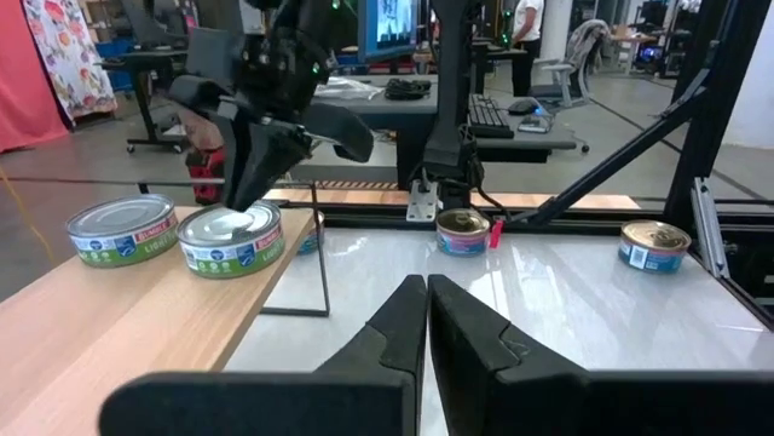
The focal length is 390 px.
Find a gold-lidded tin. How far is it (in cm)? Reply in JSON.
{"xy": [654, 244], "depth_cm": 55.2}
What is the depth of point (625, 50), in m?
4.790
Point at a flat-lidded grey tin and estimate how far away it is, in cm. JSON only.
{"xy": [232, 241], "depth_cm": 31.2}
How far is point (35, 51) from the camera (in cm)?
450.7
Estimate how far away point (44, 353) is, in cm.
25.1
